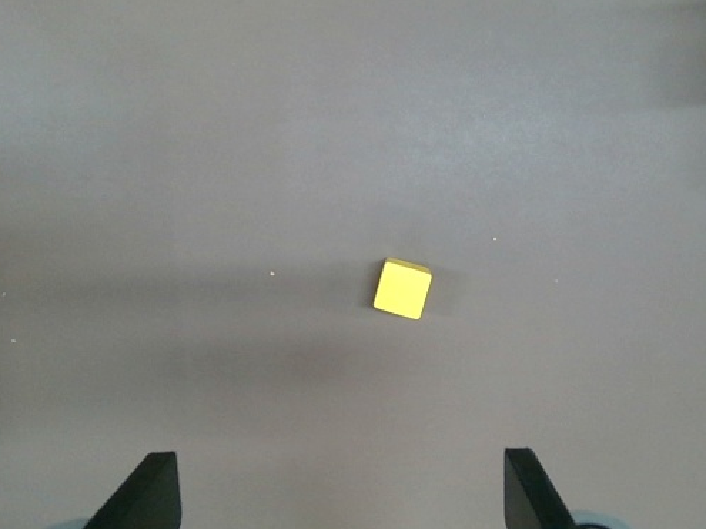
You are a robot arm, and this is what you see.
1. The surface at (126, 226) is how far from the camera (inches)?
Estimated at 24.6 inches.
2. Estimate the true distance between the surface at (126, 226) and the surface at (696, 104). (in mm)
Straight line: 625 millimeters.
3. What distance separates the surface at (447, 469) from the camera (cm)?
63.1 centimeters or so.
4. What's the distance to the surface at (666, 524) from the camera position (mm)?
Estimated at 616 millimeters.
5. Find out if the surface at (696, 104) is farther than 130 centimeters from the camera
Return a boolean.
False
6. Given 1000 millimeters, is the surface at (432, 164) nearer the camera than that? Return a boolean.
True
